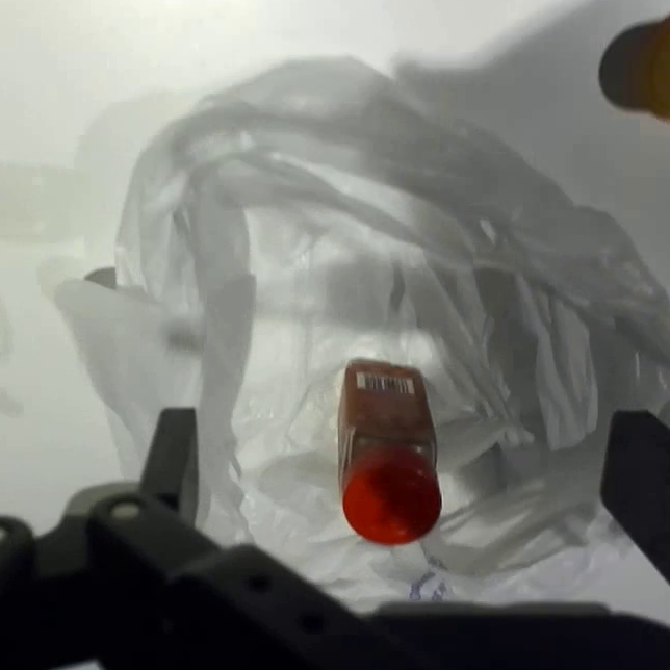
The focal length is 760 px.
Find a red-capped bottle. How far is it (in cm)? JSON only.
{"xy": [388, 437], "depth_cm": 36.7}
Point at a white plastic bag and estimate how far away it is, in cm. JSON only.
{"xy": [342, 234], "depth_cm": 40.2}
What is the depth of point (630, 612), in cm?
50.4
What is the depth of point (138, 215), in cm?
41.0
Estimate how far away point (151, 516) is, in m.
0.114
